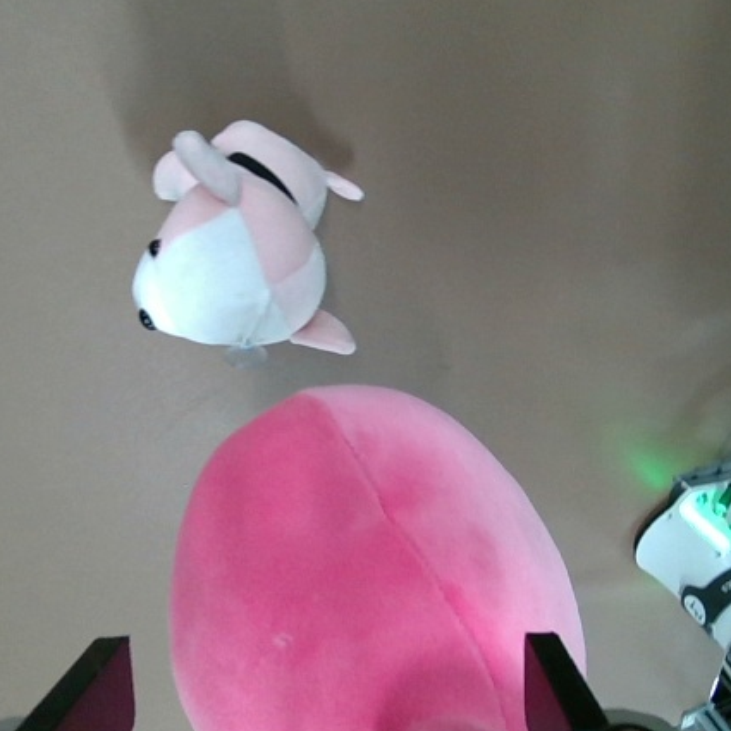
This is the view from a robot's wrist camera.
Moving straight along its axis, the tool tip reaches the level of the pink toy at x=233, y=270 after 21.4 cm.
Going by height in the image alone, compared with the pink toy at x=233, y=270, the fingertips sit lower.
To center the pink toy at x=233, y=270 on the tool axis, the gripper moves 6.3 cm left and 10.7 cm up.
